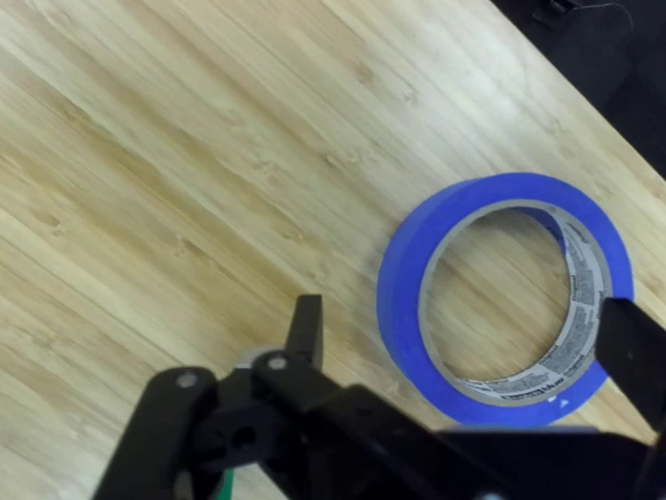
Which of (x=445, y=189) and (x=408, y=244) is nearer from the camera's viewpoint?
(x=408, y=244)

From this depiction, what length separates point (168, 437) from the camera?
9.2cm

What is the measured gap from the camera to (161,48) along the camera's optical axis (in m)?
0.20

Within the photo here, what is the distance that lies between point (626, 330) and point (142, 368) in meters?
0.17

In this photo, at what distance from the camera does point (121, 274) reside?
20.2cm

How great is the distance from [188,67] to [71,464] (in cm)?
16.0

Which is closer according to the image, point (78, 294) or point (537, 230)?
point (78, 294)

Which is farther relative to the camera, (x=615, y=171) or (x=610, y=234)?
(x=615, y=171)

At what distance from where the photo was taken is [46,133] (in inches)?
7.70

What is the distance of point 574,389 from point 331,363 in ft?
0.33

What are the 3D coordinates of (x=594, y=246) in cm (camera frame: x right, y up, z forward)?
(10.6, 0.2, 19.9)

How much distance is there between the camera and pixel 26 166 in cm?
19.6

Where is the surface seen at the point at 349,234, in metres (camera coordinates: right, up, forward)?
(0.007, 0.006, 0.211)

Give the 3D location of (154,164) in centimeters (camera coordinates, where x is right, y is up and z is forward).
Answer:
(-6.8, 3.3, 20.1)

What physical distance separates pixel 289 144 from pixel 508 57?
0.332 ft

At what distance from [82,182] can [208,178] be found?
0.04 m

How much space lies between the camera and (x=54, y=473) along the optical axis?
0.20 metres

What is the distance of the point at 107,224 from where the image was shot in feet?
0.66

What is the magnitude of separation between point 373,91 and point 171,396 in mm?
149

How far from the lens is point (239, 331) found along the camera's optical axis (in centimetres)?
20.9

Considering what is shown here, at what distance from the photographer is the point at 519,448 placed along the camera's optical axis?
0.09m
